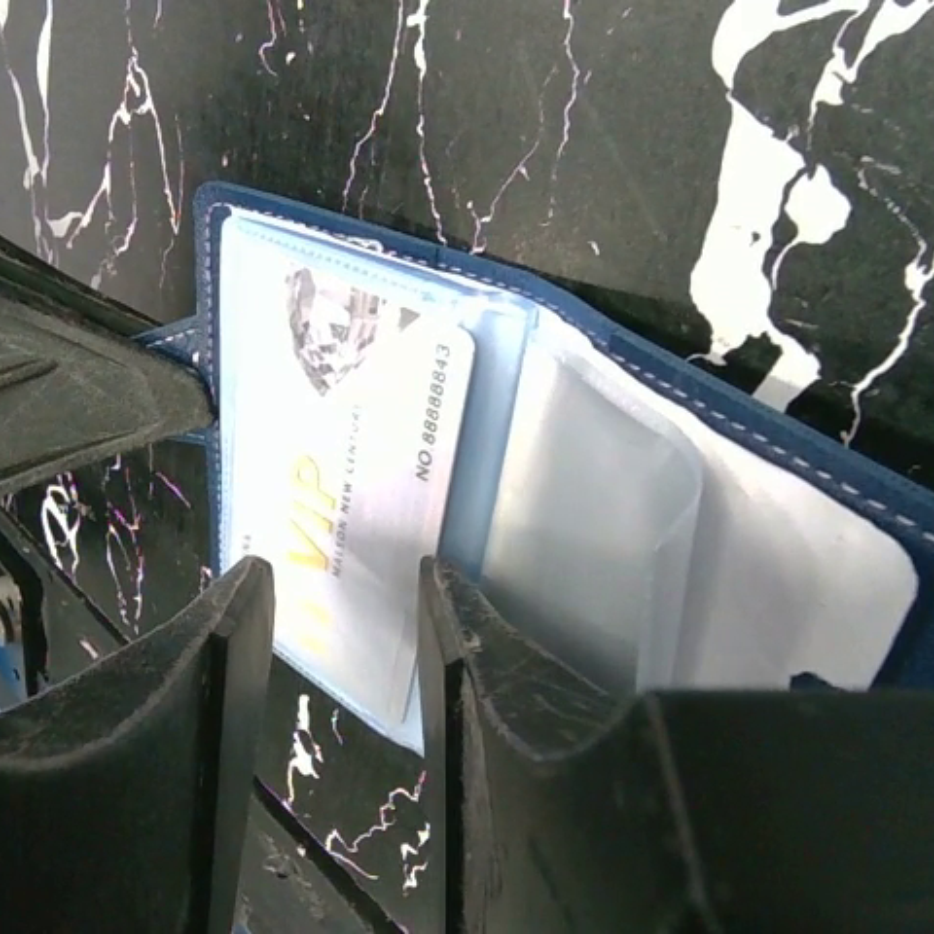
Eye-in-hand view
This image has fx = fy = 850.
Left or right of the claw is the card holder at pixel (689, 543)?
[1] left [2] right
Answer: [2] right
